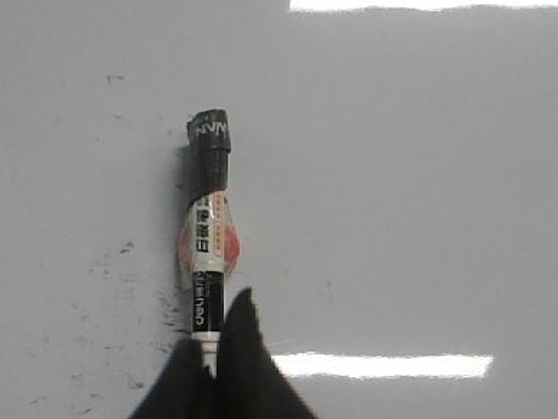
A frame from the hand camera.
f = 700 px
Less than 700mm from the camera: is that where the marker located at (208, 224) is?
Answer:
Yes
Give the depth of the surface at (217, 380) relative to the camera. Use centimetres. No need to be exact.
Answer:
~12cm
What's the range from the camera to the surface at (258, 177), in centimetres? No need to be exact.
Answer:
~36cm
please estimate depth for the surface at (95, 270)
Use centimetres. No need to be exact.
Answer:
~34cm
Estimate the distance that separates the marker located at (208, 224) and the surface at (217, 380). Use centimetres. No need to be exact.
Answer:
~20cm
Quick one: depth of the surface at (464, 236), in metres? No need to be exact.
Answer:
~0.36m
